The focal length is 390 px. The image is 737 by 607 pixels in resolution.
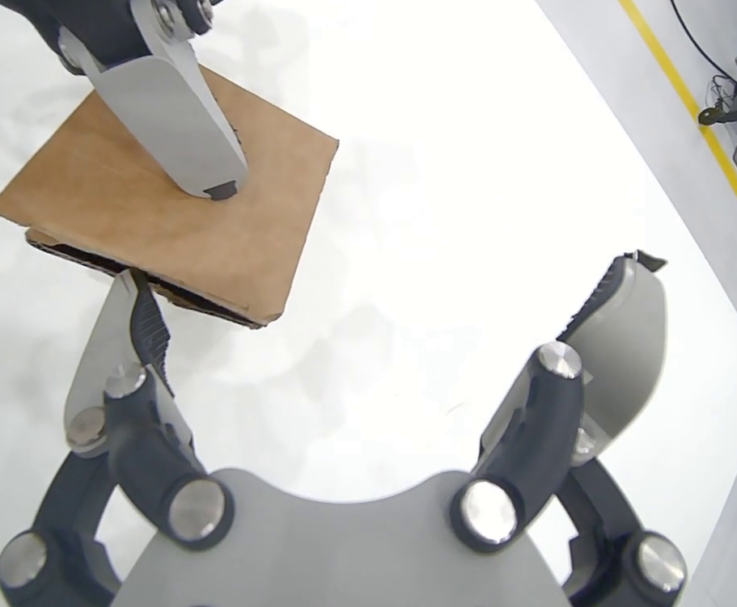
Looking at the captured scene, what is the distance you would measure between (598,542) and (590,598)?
0.042ft

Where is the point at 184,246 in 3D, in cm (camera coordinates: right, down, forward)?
(-5.9, -1.7, 11.7)

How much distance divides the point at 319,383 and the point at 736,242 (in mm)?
2186

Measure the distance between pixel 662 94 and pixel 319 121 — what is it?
1.895 metres

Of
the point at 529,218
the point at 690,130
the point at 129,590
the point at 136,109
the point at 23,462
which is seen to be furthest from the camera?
the point at 690,130

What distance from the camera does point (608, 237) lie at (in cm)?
33.0

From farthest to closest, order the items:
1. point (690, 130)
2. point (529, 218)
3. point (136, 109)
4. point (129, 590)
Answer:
1. point (690, 130)
2. point (529, 218)
3. point (136, 109)
4. point (129, 590)

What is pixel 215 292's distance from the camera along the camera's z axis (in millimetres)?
118

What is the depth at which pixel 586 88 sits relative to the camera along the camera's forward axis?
0.315 meters

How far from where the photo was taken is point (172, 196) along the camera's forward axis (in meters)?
0.118

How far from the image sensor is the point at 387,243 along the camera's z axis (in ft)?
0.816

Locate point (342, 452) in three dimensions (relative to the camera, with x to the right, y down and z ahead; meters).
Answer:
(-0.018, 0.089, 0.245)

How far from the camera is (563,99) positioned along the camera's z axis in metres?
0.304

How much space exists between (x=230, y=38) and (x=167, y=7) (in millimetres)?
161

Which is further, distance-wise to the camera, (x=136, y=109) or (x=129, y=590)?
(x=136, y=109)

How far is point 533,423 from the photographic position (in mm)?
73

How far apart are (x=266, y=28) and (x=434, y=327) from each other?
21.6 centimetres

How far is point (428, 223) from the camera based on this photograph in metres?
0.260

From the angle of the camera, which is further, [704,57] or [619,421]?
[704,57]

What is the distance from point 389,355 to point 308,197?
14.0 centimetres

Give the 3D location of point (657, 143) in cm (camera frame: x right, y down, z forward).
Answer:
(111.9, -60.9, 142.9)

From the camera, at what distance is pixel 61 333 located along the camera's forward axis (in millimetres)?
183
